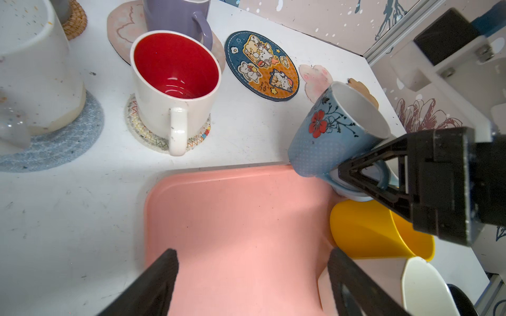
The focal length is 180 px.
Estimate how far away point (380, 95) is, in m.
0.602
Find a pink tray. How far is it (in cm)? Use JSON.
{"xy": [243, 222], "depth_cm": 22.7}
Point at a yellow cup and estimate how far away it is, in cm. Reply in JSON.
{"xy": [371, 233], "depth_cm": 22.2}
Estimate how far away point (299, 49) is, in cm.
48.3
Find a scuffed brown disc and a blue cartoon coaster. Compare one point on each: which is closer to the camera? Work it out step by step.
Scuffed brown disc: at (74, 26), depth ≈ 23.2 cm
Blue cartoon coaster: at (261, 64), depth ≈ 37.8 cm
Depths: 23.2 < 37.8
Answer: scuffed brown disc
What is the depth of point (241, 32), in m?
0.393
